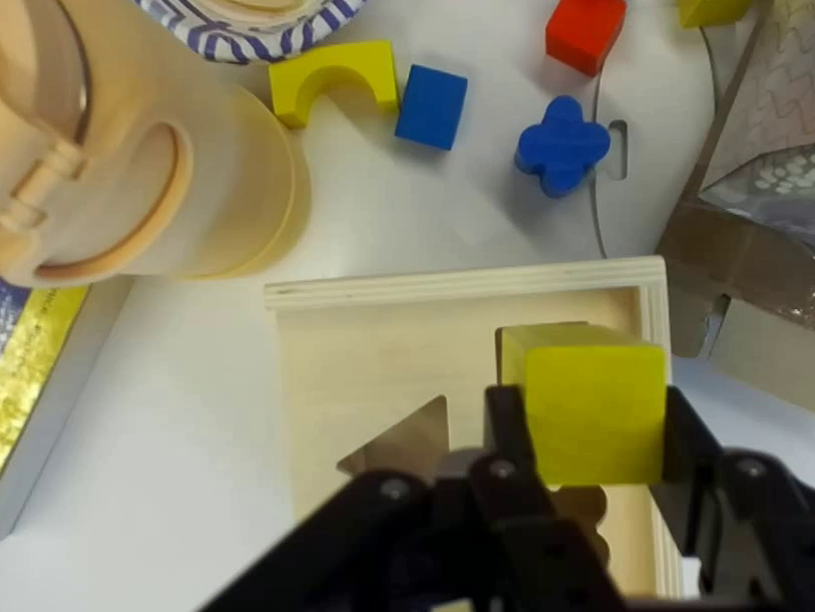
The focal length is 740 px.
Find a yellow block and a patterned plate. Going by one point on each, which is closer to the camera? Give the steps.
Yellow block: at (585, 369), depth ≈ 15.3 cm
Patterned plate: at (234, 41), depth ≈ 34.8 cm
Compare the depths: 15.3 < 34.8
Closer to the camera: yellow block
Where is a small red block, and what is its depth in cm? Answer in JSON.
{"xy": [585, 23], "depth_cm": 35.2}
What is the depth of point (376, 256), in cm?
39.0
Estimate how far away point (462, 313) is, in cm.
25.4
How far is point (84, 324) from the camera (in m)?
0.357
